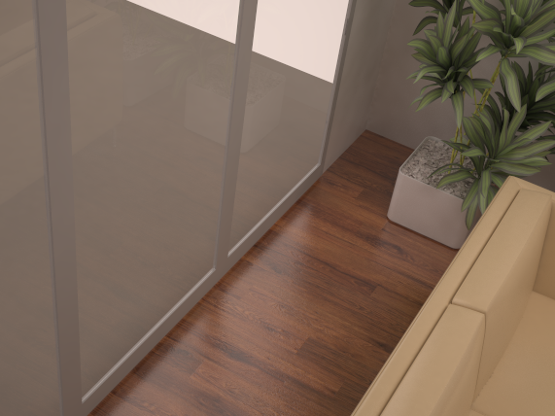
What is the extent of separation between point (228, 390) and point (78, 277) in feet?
3.18

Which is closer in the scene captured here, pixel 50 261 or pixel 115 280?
pixel 50 261

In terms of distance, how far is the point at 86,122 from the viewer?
8.16ft

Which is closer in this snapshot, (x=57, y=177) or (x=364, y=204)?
(x=57, y=177)

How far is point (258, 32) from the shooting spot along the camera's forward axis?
10.7 ft

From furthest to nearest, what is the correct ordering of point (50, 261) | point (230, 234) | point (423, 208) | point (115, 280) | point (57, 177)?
point (423, 208)
point (230, 234)
point (115, 280)
point (50, 261)
point (57, 177)

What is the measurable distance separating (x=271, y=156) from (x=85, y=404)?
4.55ft

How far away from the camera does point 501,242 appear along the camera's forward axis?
3.13 meters

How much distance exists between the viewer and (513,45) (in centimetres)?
358

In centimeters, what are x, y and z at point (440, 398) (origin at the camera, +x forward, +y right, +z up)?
(252, 48, -56)

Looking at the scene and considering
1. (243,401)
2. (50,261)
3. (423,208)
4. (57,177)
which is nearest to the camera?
(57,177)

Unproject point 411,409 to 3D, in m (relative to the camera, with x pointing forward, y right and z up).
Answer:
(2.47, 0.39, -0.59)

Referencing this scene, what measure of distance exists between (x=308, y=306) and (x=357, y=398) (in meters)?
0.54

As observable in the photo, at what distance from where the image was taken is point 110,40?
7.97ft

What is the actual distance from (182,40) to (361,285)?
68.0 inches

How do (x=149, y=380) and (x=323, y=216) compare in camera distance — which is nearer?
(x=149, y=380)

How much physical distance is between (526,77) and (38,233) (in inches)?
113

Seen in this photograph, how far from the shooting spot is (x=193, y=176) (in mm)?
3269

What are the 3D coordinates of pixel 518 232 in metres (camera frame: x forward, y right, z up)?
(3.18, 0.89, -0.09)

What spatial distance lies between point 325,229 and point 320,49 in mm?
946

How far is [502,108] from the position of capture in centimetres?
434

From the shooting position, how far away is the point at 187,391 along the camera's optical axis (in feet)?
11.3

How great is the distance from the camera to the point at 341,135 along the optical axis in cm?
474
